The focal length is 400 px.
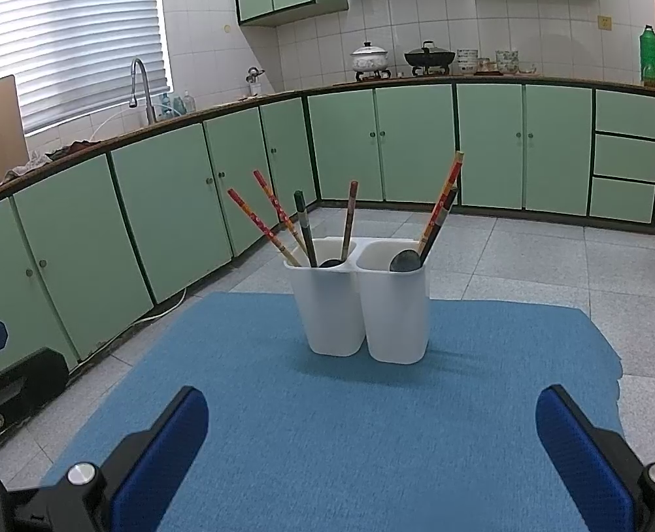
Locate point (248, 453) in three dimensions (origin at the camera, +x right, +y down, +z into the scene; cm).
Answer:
(-8.0, 18.0, 35.3)

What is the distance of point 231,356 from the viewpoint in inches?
19.66

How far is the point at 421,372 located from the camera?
0.417m

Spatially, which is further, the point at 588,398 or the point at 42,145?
the point at 42,145

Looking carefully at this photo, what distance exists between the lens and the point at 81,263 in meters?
1.309

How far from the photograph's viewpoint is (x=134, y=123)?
6.307 feet

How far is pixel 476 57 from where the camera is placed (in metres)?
1.851

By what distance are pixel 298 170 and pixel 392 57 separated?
1.036 meters

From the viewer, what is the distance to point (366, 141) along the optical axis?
2.280 meters

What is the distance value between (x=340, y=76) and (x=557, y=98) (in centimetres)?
161.0

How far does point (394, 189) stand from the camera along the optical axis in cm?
233.9

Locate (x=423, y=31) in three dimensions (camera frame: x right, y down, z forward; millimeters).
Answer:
(588, -1554, 2263)

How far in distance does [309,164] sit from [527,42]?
62.83 inches

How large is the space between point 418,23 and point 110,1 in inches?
75.38

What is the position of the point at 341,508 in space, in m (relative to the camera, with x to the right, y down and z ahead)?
(0.007, 0.198, 0.286)

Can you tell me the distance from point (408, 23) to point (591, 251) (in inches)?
73.08

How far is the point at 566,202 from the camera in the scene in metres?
1.824

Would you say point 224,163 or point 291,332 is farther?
point 224,163

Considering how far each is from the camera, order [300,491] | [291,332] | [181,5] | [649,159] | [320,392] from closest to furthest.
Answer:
[300,491] < [320,392] < [291,332] < [649,159] < [181,5]

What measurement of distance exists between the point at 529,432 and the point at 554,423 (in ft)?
0.920

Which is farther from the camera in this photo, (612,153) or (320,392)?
(612,153)

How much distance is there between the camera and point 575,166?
1.713 m

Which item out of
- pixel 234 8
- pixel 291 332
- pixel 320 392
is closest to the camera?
pixel 320 392
